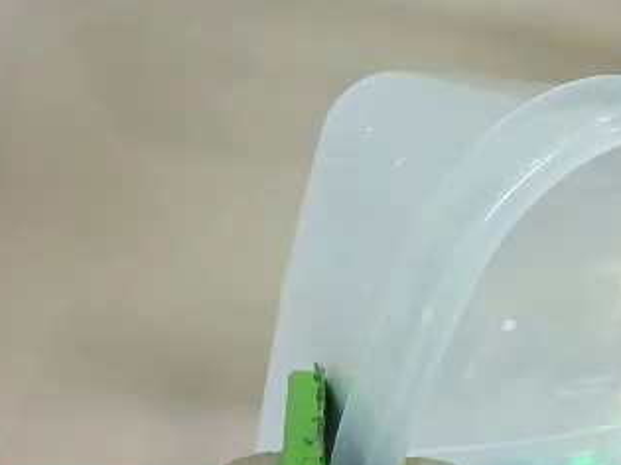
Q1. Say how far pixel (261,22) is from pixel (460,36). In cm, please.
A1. Pixel (460,36) lies at a distance from pixel (261,22) of about 10.6 cm.

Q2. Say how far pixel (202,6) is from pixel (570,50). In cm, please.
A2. Pixel (570,50) lies at a distance from pixel (202,6) of about 20.9 cm.

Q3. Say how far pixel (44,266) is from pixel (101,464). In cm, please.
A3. Pixel (101,464) lies at a distance from pixel (44,266) of about 12.9 cm.

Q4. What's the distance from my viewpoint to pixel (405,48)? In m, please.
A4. Pixel (405,48) lies at roughly 0.348 m from the camera.

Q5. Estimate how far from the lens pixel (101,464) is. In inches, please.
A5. Pixel (101,464) sits 15.2 in from the camera.

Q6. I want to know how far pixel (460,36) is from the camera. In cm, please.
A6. In camera coordinates, pixel (460,36) has a depth of 35.5 cm.

